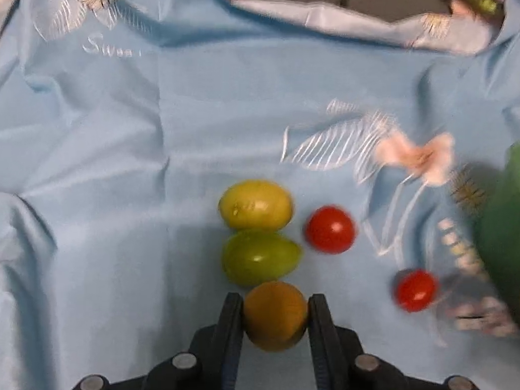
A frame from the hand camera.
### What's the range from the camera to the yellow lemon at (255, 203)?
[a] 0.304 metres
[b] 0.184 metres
[b] 0.184 metres

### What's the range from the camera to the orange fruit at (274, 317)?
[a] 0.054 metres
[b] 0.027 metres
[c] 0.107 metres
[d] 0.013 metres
[c] 0.107 metres

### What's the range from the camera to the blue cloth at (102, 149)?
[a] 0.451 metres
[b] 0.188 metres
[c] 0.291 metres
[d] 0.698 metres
[b] 0.188 metres

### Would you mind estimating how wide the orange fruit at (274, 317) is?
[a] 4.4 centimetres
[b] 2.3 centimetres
[b] 2.3 centimetres

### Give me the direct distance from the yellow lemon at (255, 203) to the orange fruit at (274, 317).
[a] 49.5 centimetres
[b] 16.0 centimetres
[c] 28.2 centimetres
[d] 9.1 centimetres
[d] 9.1 centimetres

